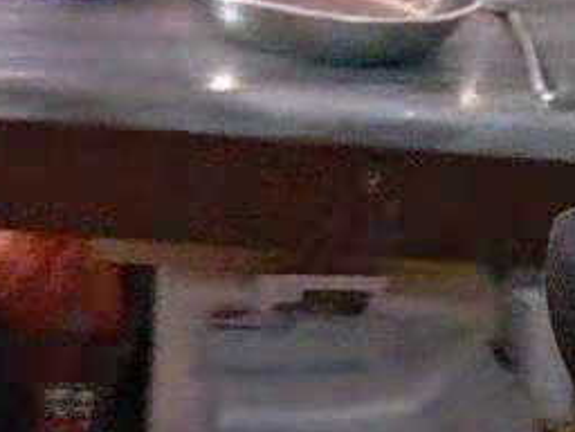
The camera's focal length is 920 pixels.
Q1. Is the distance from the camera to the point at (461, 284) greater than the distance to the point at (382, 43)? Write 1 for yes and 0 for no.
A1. 1

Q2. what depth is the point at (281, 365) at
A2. I'd estimate 91.7 cm.

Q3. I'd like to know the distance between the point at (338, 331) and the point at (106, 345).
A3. Estimated: 26.9 cm.

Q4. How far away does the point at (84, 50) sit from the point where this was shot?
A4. About 40.2 cm.

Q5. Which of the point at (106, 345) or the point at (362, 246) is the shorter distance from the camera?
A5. The point at (362, 246) is nearer the lens.

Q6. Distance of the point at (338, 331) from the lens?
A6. Maybe 97.4 cm.

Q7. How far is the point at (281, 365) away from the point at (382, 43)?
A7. About 56.0 cm.

